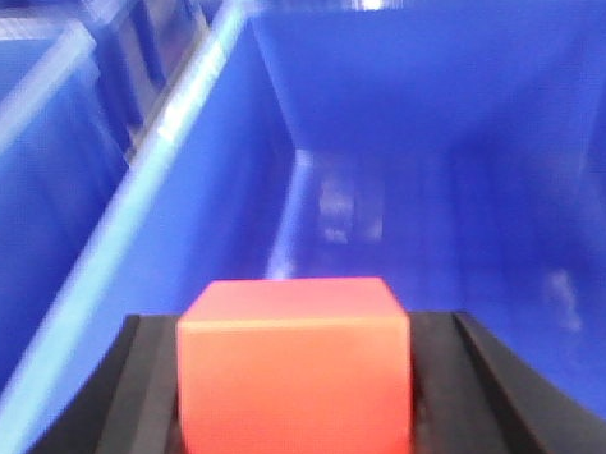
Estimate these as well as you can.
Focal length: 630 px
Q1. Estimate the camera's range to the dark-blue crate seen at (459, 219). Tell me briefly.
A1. The depth is 55.2 cm.

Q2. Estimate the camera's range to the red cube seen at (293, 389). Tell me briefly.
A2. The depth is 9.3 cm.

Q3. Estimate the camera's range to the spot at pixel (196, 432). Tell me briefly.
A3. The depth is 9.4 cm.

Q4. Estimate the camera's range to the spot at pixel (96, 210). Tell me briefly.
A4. The depth is 55.9 cm.

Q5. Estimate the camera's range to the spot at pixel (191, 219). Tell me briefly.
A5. The depth is 43.4 cm.

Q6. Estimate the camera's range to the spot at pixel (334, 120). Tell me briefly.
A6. The depth is 61.7 cm.

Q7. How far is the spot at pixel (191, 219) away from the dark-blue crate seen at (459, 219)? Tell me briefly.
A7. It's about 24.3 cm.

